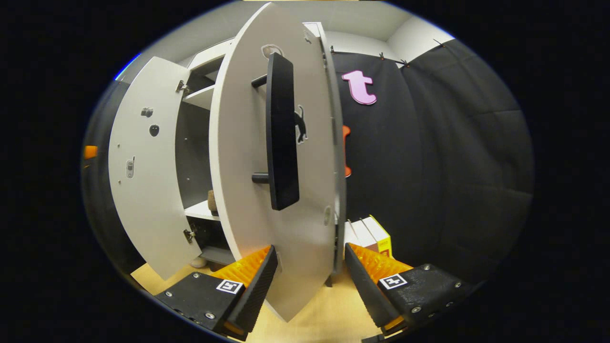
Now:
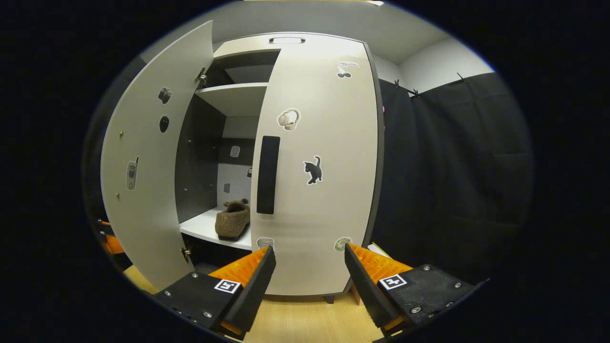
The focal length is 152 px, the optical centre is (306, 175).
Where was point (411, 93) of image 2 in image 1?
[399, 63]
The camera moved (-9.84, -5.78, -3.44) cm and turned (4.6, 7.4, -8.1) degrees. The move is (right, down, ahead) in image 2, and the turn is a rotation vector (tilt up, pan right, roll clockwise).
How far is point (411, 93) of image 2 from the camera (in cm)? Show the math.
In image 1: (399, 63)
Lens distortion: too large to triangulate
Estimated depth ≈ 80.3 cm
